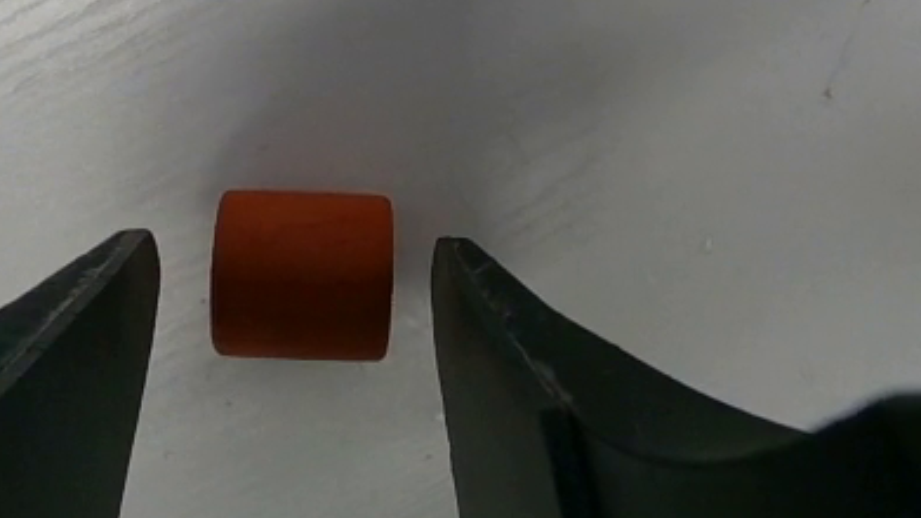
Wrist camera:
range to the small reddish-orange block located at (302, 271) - 15 centimeters
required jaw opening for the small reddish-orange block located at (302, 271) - 3 centimeters
